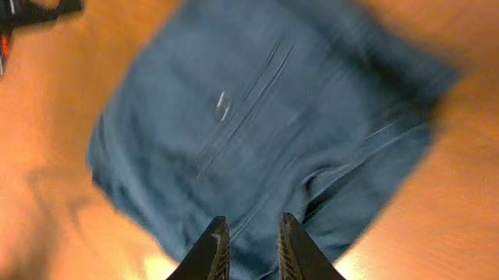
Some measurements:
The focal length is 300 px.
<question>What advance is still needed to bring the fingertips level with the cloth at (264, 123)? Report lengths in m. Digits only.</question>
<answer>0.166</answer>
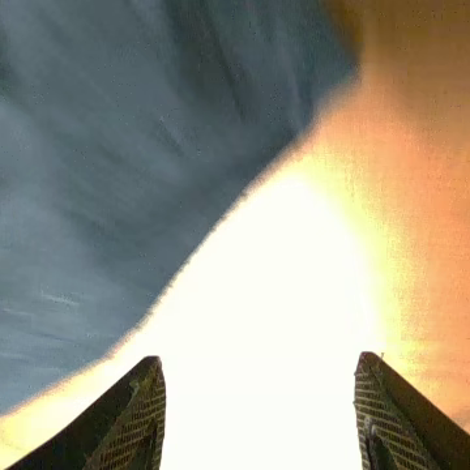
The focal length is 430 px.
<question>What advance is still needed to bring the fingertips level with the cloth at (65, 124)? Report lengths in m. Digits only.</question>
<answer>0.099</answer>
